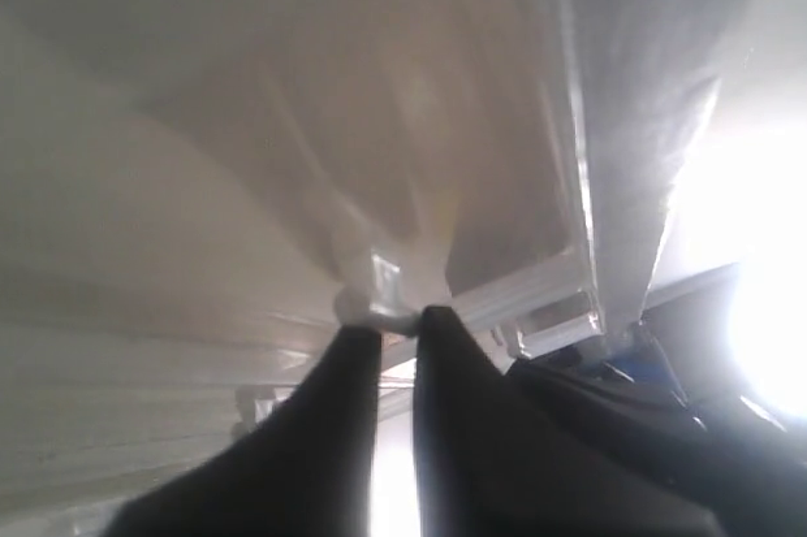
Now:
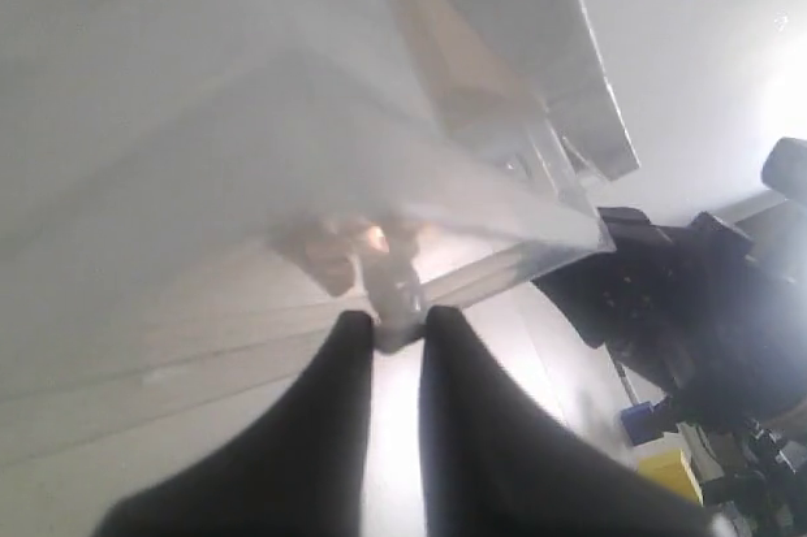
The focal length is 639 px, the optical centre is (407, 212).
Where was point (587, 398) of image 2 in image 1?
hidden
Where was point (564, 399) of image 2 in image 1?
hidden
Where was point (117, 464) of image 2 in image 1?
out of view
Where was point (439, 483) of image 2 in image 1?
on the gripper
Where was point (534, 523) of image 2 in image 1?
on the gripper
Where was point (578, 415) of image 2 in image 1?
hidden
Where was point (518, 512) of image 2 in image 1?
on the gripper
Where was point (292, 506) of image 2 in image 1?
on the gripper
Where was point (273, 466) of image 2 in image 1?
on the gripper
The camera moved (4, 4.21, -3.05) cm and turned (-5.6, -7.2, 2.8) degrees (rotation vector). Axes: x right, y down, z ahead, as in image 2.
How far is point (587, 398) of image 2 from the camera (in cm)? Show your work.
In image 1: hidden, so can't triangulate
Estimated depth: about 102.4 cm
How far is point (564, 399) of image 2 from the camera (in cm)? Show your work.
In image 1: hidden, so can't triangulate
Estimated depth: about 90.1 cm
